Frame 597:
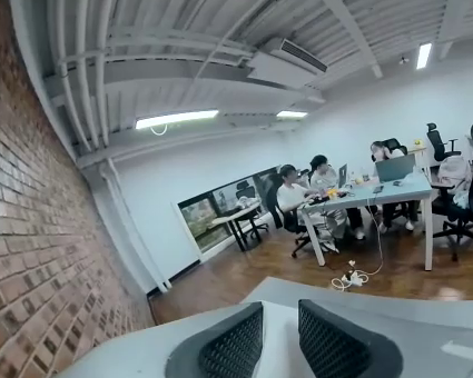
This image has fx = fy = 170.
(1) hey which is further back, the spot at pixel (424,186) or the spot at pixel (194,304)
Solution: spot at pixel (194,304)
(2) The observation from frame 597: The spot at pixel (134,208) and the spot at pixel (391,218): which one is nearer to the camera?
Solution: spot at pixel (391,218)
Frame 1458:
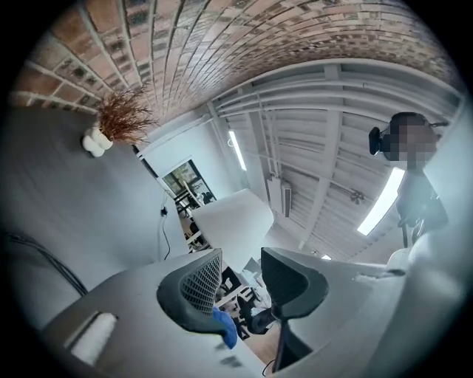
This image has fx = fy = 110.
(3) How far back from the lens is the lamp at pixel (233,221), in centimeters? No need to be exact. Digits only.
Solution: 24
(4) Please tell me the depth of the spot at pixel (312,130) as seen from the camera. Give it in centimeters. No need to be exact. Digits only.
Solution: 163
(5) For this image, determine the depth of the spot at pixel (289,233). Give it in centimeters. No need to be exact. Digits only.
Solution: 473
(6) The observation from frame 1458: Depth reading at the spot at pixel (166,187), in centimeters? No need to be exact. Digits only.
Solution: 348
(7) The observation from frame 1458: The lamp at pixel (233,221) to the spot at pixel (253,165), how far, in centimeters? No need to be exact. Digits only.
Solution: 373
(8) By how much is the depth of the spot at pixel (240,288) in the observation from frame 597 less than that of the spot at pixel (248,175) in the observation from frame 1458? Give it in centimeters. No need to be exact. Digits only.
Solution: 257
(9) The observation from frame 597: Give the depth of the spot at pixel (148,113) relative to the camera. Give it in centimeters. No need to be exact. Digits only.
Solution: 285
